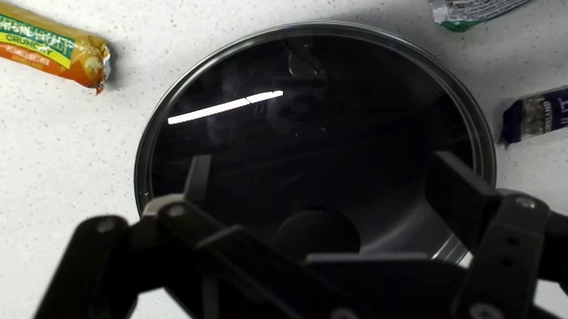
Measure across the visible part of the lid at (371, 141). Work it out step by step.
Real size ~ 25.2 cm
Opposite edges: (154, 114), (492, 156)
Apparent size = sqrt((492 - 154)**2 + (156 - 114)**2) = 341 px
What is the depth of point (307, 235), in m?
0.247
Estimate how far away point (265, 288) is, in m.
0.077
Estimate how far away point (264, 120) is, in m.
0.354
